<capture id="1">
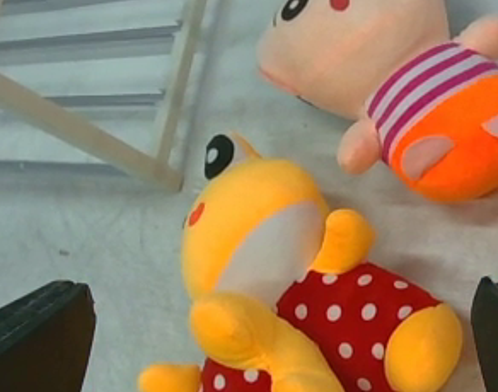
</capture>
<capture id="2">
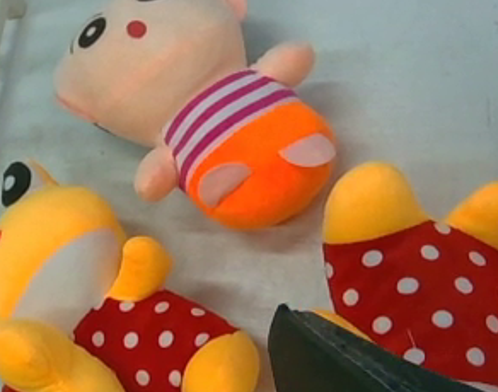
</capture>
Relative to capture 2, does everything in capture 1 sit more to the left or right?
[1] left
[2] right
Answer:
2
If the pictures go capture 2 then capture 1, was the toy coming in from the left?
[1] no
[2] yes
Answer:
2
